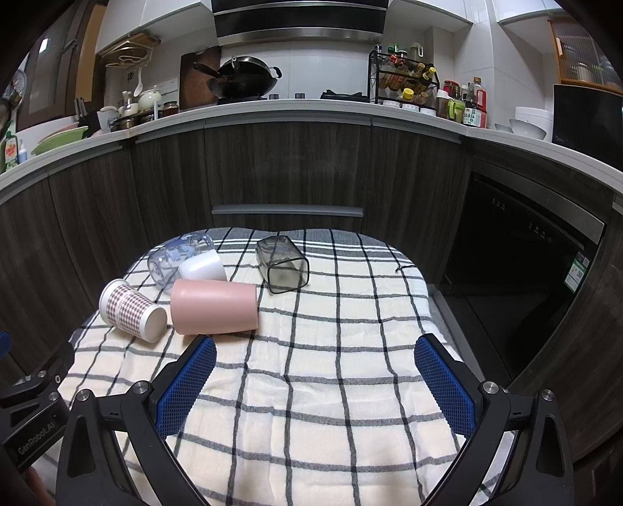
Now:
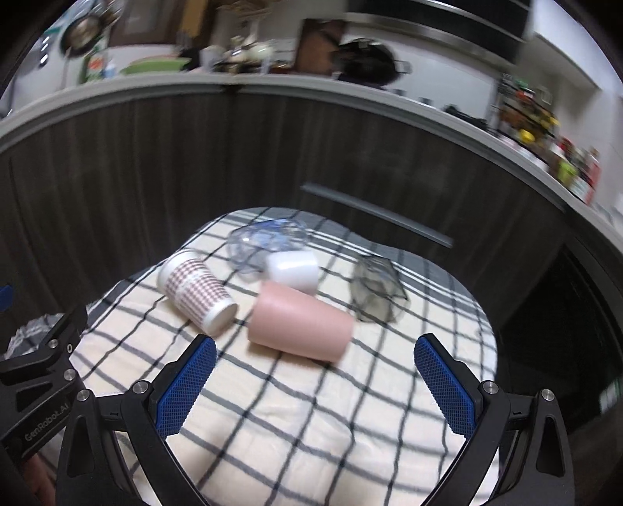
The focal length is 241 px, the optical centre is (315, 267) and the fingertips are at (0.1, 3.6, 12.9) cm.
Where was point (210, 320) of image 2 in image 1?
[143, 326]
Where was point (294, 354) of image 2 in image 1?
[218, 333]
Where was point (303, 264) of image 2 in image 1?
[209, 261]
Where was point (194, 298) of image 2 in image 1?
[128, 312]
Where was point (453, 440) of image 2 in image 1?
[401, 365]
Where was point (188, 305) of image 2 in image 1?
[126, 321]
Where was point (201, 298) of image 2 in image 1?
[133, 310]
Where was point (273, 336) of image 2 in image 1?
[193, 322]
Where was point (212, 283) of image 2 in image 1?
[139, 297]
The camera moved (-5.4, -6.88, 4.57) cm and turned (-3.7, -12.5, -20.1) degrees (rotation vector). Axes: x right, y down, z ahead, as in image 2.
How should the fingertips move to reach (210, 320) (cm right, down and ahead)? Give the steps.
Match in image 1: (143, 326)
Lens distortion: too large to triangulate
Estimated depth ≈ 23.5 cm
Right of the camera ≈ -11.2 cm
Down from the camera ≈ 5.6 cm
Offset = (right, down, depth) - fingertips = (-11.2, 5.6, 23.5) - (0.1, 3.6, 12.9) = (-11.3, 2.0, 10.6) cm
Is that point where the fingertips would close? no
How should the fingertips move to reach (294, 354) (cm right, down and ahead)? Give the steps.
Match in image 1: (218, 333)
Lens distortion: small
Without the rotation = (218, 333) rotated by (3.7, 12.5, 20.1) degrees = (262, 287)
Disparity in y = 287 - 354 = -67 px
Pixels from centre = 287 - 267 = 20 px
Depth = (focal length · move down - pixels from centre · move ahead) / disparity = (241 · (-6.88) - 20 · 4.57) / (-67) = (-1658.08 - 91.4) / (-67) = -1749.48 / (-67) = 26.1 cm
Right of the camera ≈ -2.3 cm
Down from the camera ≈ 9.9 cm
Offset = (right, down, depth) - fingertips = (-2.3, 9.9, 26.1) - (0.1, 3.6, 12.9) = (-2.4, 6.3, 13.2) cm
Is that point where the fingertips would close? no
